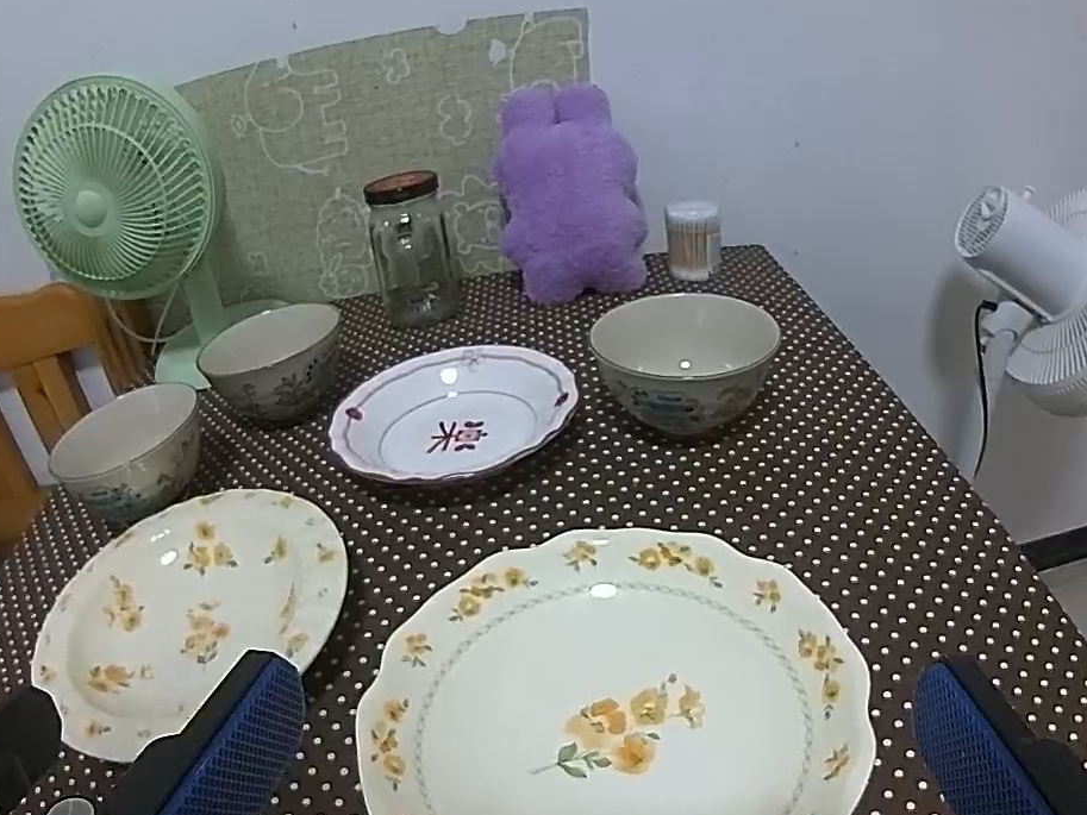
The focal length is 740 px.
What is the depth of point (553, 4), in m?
0.641
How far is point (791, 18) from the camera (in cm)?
67.2
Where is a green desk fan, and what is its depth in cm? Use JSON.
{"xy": [119, 183], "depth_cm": 47.0}
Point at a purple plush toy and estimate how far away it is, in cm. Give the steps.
Position in the image: (562, 168)
Endpoints: (504, 199), (635, 186)
Apparent span = sqrt((635 - 504)**2 + (199 - 186)**2) = 132 px
Actual span ~ 12.7 cm
Depth = focal length * actual span / apparent span = 740 * 12.7 / 132 = 71.2 cm
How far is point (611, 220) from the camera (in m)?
0.665
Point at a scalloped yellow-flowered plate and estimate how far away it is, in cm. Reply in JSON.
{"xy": [614, 743], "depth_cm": 29.7}
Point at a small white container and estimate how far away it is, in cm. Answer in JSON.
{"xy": [694, 248], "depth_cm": 69.9}
